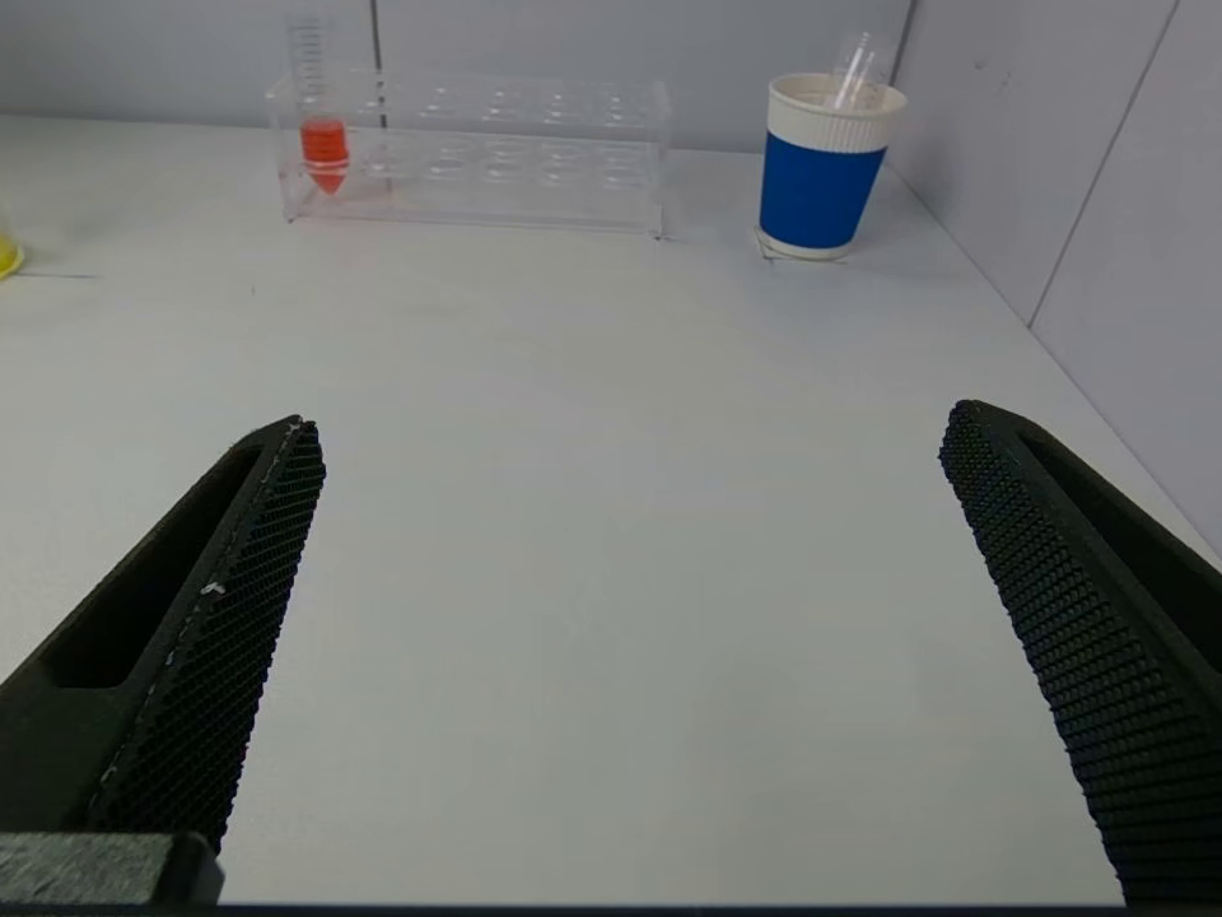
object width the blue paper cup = 0.063 meters
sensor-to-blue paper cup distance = 0.454 meters
